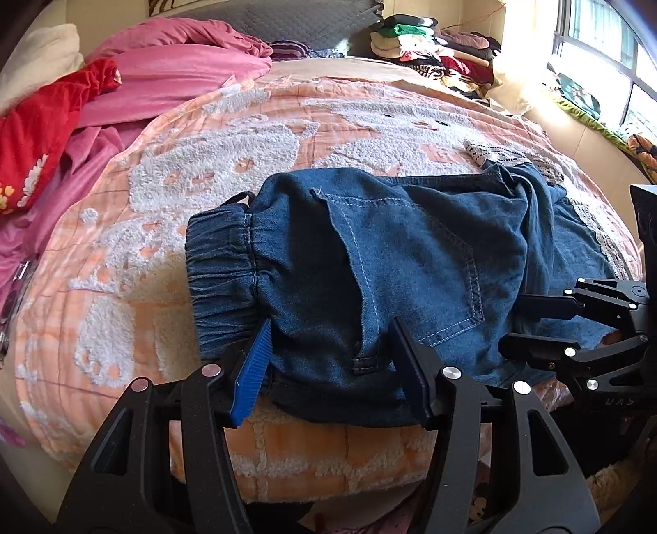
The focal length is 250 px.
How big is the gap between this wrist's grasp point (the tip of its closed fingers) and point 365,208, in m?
0.078

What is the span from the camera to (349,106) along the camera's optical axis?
0.393 m

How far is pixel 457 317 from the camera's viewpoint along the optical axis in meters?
0.136

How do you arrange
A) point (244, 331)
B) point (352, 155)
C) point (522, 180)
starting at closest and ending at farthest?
1. point (244, 331)
2. point (522, 180)
3. point (352, 155)

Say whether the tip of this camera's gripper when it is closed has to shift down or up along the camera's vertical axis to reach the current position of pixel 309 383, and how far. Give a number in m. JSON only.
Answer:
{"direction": "down", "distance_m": 0.019}

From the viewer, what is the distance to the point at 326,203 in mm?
130

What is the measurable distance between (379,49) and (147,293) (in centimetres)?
216.0

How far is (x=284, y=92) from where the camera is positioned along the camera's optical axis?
438mm

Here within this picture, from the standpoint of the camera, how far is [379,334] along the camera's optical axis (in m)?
0.109

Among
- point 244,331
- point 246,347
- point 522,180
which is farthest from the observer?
point 522,180

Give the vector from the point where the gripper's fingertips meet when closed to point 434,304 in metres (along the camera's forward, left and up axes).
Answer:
(0.005, -0.062, 0.010)

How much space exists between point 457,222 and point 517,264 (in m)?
0.058

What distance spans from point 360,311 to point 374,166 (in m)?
0.193

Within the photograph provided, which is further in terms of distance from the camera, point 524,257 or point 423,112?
point 423,112

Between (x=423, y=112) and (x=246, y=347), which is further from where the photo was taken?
(x=423, y=112)

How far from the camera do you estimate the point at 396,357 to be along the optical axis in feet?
0.319

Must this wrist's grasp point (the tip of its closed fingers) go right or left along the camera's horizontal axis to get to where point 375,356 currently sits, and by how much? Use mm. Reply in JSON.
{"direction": "right", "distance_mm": 21}

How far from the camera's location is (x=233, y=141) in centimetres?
27.5

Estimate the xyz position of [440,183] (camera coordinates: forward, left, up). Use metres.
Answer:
(0.196, -0.098, 0.068)

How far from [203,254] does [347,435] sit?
0.123 metres

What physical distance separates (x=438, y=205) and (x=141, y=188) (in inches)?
12.39

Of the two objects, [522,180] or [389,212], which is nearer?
[389,212]

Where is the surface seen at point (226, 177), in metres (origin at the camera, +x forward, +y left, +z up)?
(0.245, 0.108, 0.091)

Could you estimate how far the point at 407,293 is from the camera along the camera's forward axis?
134mm

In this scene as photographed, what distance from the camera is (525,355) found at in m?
0.108

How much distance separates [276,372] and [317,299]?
40mm

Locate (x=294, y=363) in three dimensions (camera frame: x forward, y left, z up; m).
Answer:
(0.106, 0.015, -0.045)
